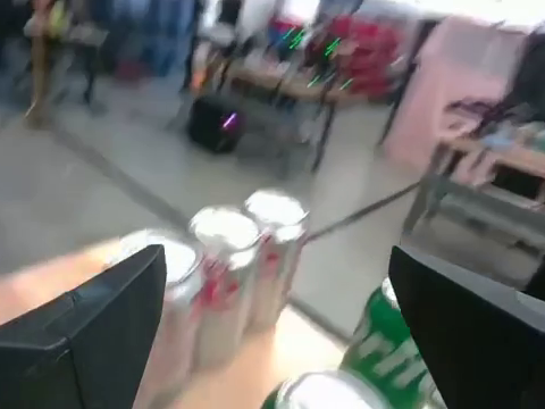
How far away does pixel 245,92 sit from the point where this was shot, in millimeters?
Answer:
3528 millimeters from the camera.
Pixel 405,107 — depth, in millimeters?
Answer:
Close to 4221 millimeters.
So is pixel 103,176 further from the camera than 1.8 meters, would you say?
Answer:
yep
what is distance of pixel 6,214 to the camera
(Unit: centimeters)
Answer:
Approximately 195.7 centimeters.
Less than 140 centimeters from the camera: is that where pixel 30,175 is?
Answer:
nope
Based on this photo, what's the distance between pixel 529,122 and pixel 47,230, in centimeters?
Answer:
About 316.5 centimeters apart.
